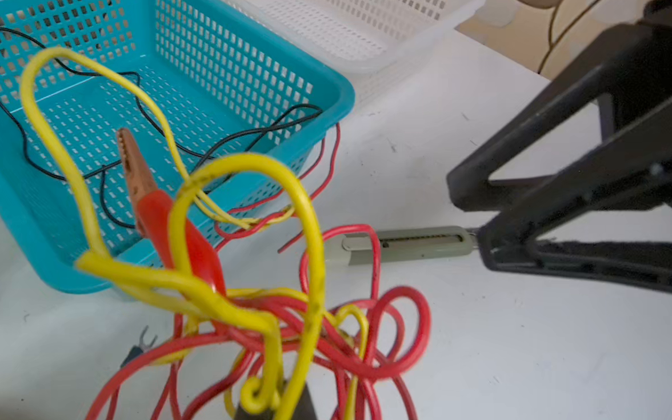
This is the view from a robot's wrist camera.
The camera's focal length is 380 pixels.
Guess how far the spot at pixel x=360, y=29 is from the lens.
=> 572 mm.
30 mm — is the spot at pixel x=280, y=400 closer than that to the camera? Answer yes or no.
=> No.
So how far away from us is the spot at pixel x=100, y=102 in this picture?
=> 404 mm.
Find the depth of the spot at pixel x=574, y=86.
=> 144 mm.
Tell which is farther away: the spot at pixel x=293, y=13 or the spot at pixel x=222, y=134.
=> The spot at pixel x=293, y=13.
